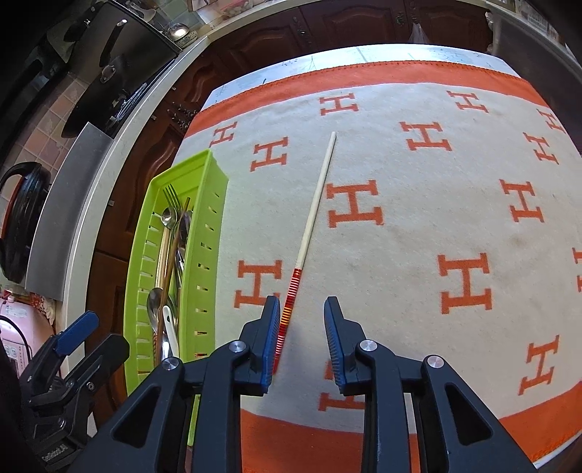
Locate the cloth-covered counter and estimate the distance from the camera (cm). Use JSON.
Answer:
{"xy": [418, 233], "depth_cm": 16.1}

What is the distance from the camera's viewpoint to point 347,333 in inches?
3.46

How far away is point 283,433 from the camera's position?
144 millimetres

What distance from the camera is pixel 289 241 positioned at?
19.8 centimetres

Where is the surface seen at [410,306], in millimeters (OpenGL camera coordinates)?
(81, -42, -148)

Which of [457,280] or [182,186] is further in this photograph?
[182,186]

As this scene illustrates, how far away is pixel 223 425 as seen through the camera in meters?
0.043

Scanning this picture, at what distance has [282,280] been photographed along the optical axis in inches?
7.45

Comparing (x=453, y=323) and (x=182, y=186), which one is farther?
(x=182, y=186)

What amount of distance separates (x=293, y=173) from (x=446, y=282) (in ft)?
0.575

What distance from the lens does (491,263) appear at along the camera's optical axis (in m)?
0.131

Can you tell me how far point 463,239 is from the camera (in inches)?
5.74

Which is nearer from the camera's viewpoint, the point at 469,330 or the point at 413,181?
the point at 469,330

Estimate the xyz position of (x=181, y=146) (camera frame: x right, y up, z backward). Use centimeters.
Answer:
(-21.9, 19.0, -33.5)

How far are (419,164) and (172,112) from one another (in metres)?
0.591

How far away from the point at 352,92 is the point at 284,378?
1.083 ft

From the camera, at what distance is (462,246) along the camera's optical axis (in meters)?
0.145

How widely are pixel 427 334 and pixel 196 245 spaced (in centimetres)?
20.6
